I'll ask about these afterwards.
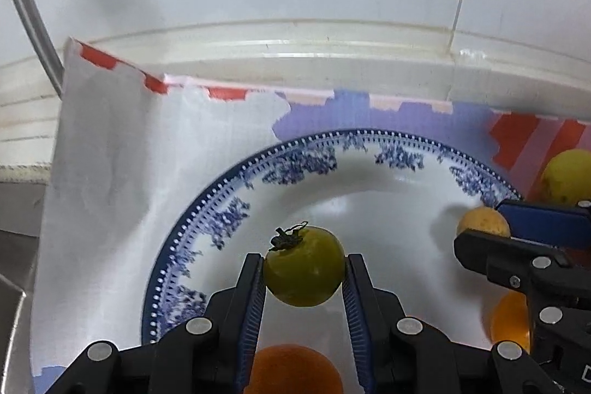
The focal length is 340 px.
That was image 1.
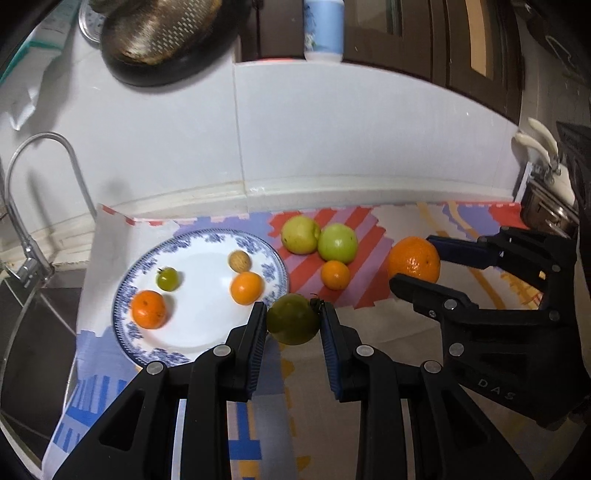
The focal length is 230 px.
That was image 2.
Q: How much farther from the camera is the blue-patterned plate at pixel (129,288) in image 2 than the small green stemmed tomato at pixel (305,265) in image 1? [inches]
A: 5.1 inches
